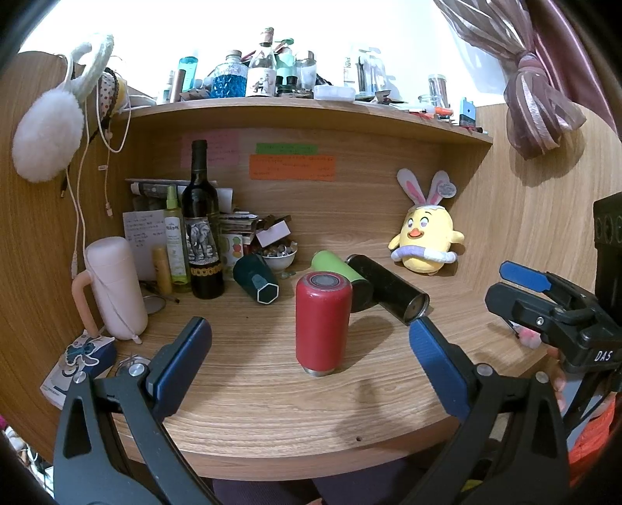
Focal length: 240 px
- the green cup at [255, 277] physical width: 6 cm
- greater camera distance (the red cup at [322, 293], the green cup at [255, 277]): The green cup
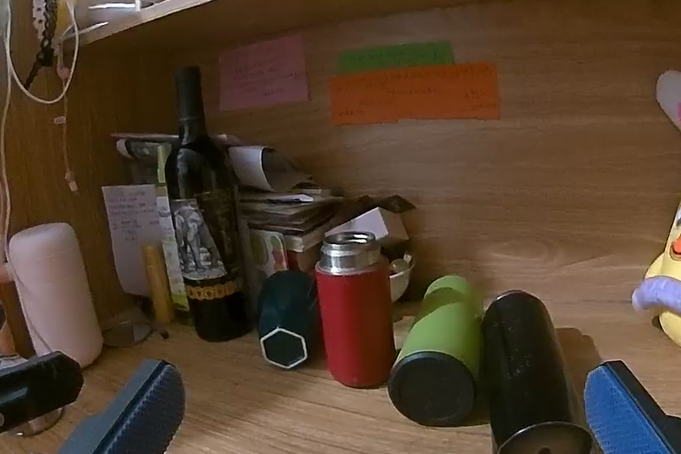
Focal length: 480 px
- greater camera distance (the wine bottle at [199, 174], the red cup at [354, 282]): The wine bottle
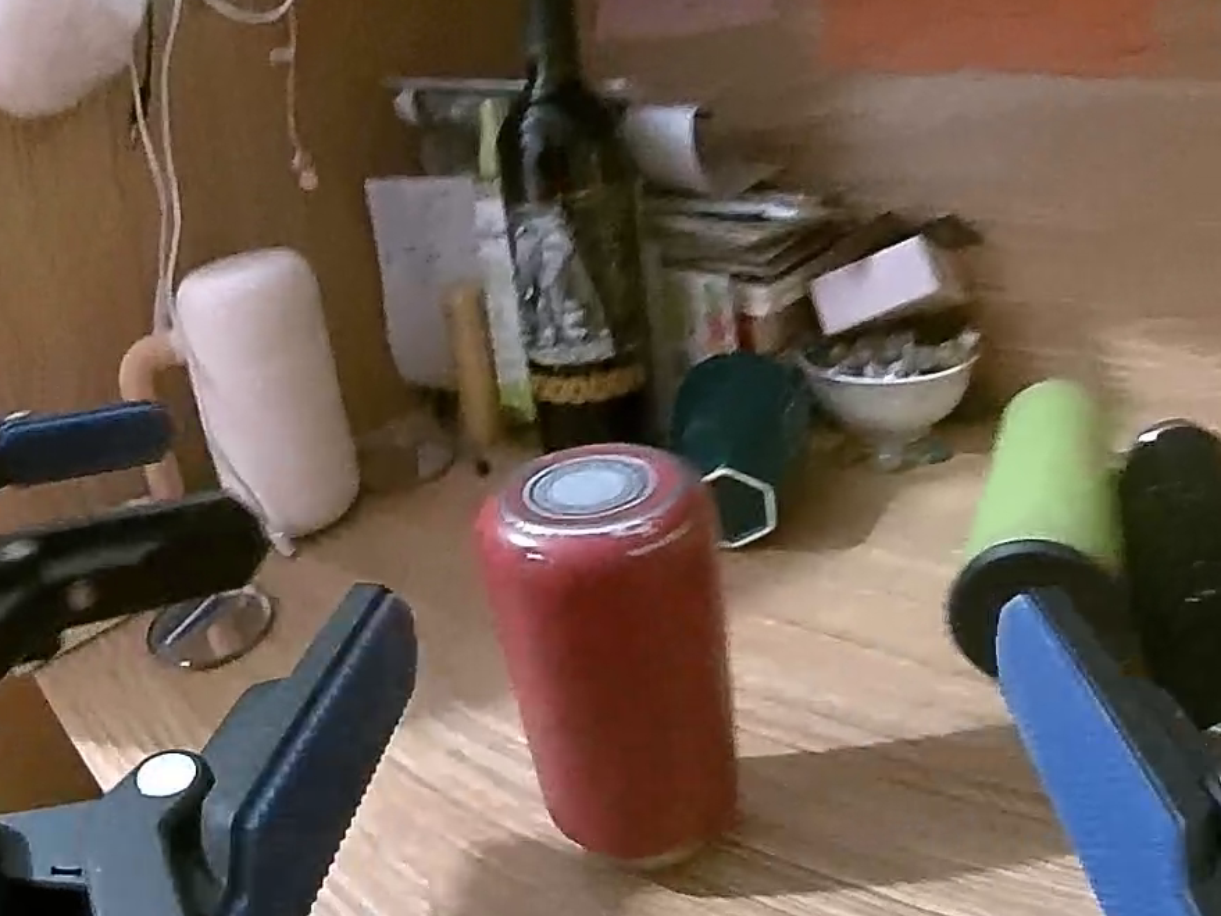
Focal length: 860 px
- greater camera distance (the red cup at [597, 548], the wine bottle at [567, 171]): The wine bottle
